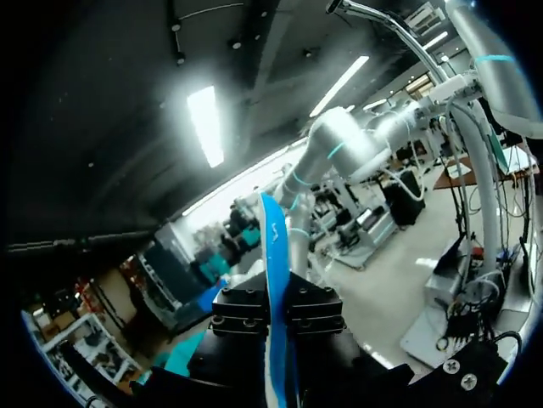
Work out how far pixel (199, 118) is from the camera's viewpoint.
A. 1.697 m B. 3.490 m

A.

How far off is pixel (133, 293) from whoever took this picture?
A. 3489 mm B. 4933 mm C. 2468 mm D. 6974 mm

C.

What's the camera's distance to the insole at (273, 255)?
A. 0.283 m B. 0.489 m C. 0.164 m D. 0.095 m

D.

